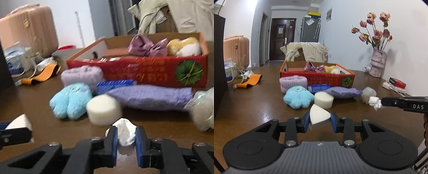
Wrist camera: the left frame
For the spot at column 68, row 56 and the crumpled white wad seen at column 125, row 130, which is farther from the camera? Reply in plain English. That would be the spot at column 68, row 56.
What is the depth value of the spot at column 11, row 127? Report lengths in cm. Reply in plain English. Close to 21.6 centimeters.
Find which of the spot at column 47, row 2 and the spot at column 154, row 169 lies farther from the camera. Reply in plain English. Farther: the spot at column 47, row 2
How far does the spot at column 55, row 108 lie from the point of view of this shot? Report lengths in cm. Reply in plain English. Its depth is about 36.9 centimeters.
